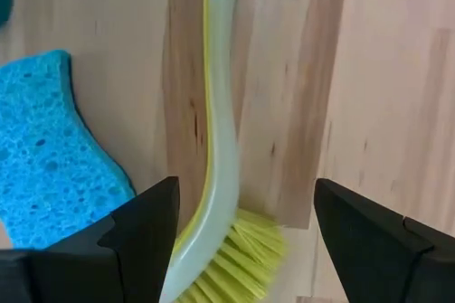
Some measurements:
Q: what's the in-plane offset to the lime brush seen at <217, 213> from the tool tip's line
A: 1.4 cm to the left, 2.1 cm down
